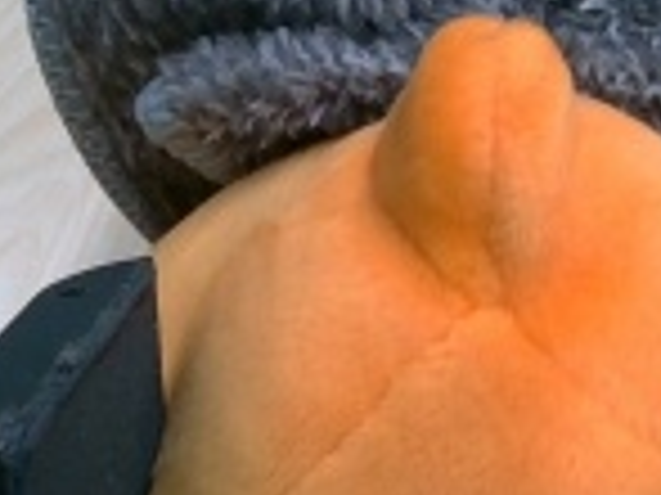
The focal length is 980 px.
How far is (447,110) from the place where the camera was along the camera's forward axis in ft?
0.287

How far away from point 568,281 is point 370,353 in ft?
0.063

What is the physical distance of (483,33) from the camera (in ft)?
0.337

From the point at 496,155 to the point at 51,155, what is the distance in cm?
22.5

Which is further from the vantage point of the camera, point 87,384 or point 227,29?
point 227,29

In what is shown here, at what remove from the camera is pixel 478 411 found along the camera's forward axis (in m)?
0.084

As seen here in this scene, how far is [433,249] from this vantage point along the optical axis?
8.8 cm

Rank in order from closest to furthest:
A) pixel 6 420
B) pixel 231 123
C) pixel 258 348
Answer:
pixel 6 420, pixel 258 348, pixel 231 123

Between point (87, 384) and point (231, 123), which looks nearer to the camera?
point (87, 384)

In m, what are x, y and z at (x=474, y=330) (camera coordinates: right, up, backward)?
(0.013, -0.007, -0.086)

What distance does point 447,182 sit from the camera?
0.087 meters

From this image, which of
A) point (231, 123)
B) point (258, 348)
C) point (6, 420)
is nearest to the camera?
point (6, 420)

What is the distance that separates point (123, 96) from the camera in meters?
0.146

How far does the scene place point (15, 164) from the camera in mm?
285

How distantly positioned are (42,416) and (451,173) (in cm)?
4.0

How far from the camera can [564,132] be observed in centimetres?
9.1

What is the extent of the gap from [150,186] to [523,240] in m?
0.082

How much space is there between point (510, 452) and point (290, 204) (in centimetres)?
3.3

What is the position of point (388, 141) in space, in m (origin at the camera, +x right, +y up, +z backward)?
(0.006, 0.010, -0.093)

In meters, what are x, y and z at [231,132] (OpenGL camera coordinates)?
(-0.012, 0.014, -0.122)

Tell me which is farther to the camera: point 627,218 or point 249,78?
point 249,78

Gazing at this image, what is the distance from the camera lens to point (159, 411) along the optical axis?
96mm

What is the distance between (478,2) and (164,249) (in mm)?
52
